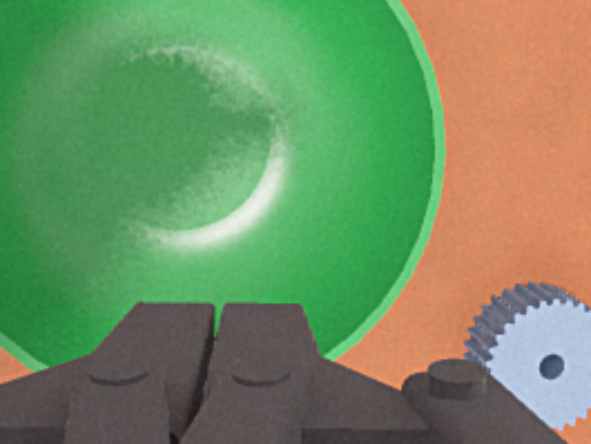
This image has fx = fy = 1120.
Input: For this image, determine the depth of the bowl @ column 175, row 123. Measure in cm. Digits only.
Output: 32.7
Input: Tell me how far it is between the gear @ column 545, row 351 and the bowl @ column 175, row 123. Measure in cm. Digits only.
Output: 13.4
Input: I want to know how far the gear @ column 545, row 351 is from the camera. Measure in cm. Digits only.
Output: 34.7
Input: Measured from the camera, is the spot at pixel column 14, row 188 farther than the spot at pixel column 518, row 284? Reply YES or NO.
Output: NO
